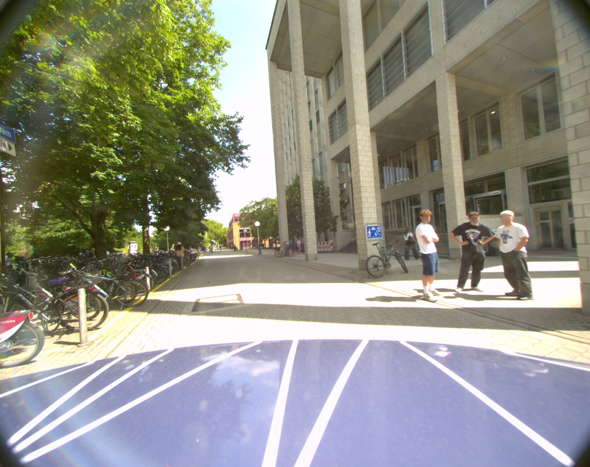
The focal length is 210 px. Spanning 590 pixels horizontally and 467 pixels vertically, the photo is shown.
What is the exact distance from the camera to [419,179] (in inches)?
677

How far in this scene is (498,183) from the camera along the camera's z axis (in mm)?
16971

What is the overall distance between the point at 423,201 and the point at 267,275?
14663mm

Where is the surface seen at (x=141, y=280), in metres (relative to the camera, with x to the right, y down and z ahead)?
(-4.49, 1.29, 6.00)

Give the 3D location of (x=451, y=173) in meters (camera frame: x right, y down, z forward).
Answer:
(7.34, -2.94, 9.81)

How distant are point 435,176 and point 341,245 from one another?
9.24 metres

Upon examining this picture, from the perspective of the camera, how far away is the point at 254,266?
13.1 metres

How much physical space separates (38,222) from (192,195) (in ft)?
27.8

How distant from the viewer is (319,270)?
9717mm

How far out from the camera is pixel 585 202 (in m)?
3.04

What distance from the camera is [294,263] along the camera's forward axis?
1377cm

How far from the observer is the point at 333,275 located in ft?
27.6

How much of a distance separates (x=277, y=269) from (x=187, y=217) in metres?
5.69

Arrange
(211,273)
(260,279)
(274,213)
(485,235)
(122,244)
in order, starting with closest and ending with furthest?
(485,235) < (260,279) < (211,273) < (274,213) < (122,244)

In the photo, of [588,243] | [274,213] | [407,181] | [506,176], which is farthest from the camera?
[274,213]

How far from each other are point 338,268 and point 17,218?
16291mm

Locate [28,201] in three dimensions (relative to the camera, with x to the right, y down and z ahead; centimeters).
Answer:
(-1262, -160, 975)

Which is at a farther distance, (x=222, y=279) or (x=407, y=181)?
(x=407, y=181)

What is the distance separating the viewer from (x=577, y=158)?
3.09m

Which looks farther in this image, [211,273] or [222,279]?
[211,273]

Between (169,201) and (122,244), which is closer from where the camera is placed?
(169,201)

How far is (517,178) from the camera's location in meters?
11.7

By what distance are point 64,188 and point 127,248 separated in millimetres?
34389
